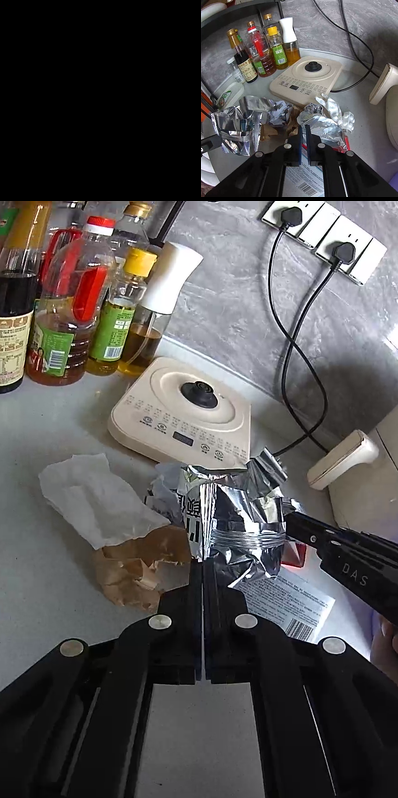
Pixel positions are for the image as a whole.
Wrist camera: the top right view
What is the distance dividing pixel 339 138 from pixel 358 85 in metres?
0.206

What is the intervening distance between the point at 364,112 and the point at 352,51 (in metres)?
0.202

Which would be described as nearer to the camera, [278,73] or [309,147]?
[309,147]

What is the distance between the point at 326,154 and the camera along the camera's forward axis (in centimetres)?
6.2

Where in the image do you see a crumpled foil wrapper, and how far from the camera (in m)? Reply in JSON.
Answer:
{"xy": [322, 124], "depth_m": 0.143}

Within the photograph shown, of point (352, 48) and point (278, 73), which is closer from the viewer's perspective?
point (352, 48)

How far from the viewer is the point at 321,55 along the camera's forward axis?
1.104ft

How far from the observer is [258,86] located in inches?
12.99

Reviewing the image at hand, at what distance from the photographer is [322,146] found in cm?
7.3

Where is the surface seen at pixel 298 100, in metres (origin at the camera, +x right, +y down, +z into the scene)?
(-0.002, 0.005, 0.216)

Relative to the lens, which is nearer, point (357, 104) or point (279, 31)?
point (357, 104)

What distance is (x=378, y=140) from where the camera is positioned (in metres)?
0.136

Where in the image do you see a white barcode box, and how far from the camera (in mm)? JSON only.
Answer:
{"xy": [303, 178], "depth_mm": 104}

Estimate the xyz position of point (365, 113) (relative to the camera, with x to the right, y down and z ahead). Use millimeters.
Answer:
(167, 35, 189)

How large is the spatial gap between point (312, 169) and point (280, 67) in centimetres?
36.8

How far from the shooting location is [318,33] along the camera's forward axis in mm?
282

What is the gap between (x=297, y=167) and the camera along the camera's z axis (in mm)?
114

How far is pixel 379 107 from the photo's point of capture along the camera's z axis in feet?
0.613

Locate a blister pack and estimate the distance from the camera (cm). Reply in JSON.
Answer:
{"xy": [348, 119], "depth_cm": 16.9}

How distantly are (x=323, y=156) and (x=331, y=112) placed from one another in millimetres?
119
